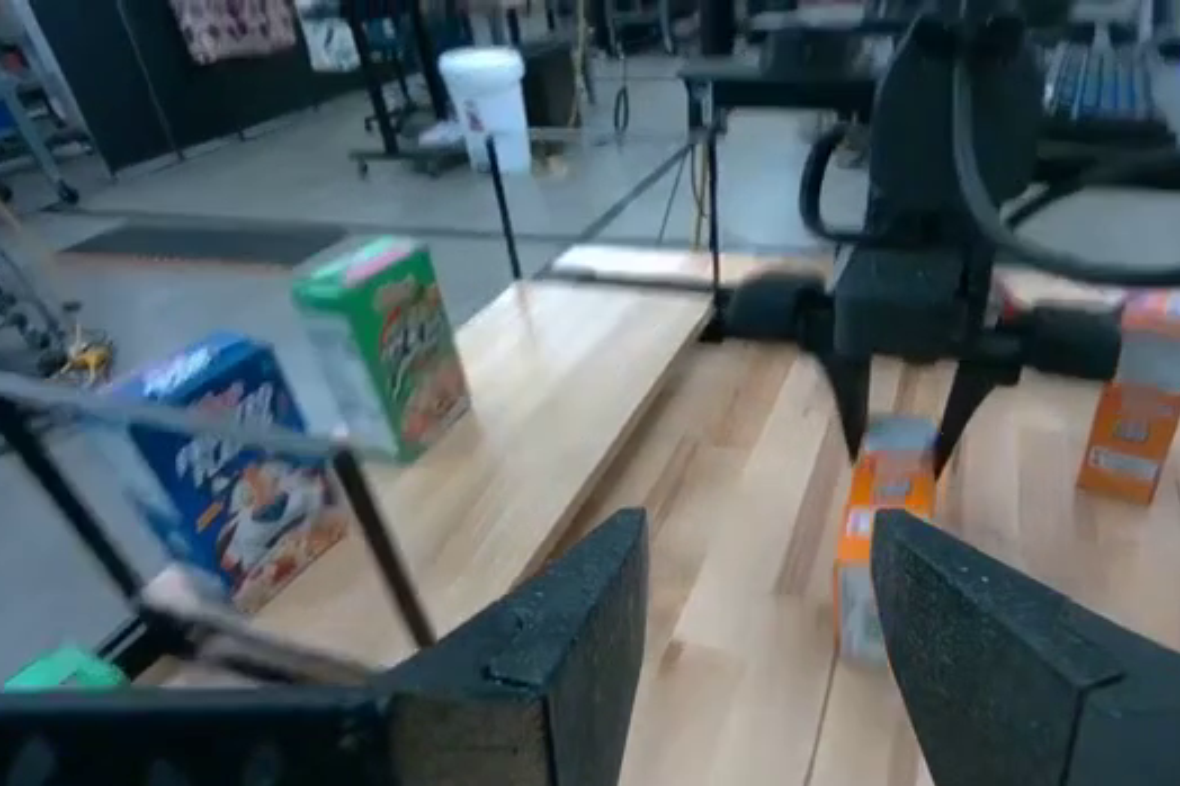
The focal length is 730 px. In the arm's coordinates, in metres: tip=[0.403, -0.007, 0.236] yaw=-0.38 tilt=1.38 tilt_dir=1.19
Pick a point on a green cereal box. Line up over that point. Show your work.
Green cereal box: at (365, 296)
Spot straight below the gripper: below the image
Error right in the image: about -0.197 m
Error up in the image: about 0.297 m
Image right, in the arm's axes = (cos(yaw), sin(yaw)) = (cos(-0.38), sin(-0.38)) = (0.929, -0.371)
Image up, in the arm's axes = (-sin(yaw), cos(yaw)) = (0.371, 0.929)
Move = error right * image right + error up * image up = -0.197 * (0.929, -0.371) + 0.297 * (0.371, 0.929) = (-0.073, 0.349) m
Target = tip + move = (0.403, -0.007) + (-0.073, 0.349) = (0.330, 0.342) m
Length of the move = sqrt((-0.073)^2 + 0.349^2) = 0.357 m
Lined up before moving (within 0.02 m)? 0.357 >= 0.02, so no
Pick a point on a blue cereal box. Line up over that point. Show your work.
Blue cereal box: at (242, 505)
Spot straight below the gripper: below the image
Error right in the image: about -0.234 m
Error up in the image: about 0.191 m
Image right, in the arm's axes = (cos(yaw), sin(yaw)) = (cos(-0.38), sin(-0.38)) = (0.929, -0.371)
Image up, in the arm's axes = (-sin(yaw), cos(yaw)) = (0.371, 0.929)
Move = error right * image right + error up * image up = -0.234 * (0.929, -0.371) + 0.191 * (0.371, 0.929) = (-0.147, 0.264) m
Target = tip + move = (0.403, -0.007) + (-0.147, 0.264) = (0.256, 0.257) m
Length of the move = sqrt((-0.147)^2 + 0.264^2) = 0.302 m
Lined up before moving (within 0.02 m)? 0.302 >= 0.02, so no
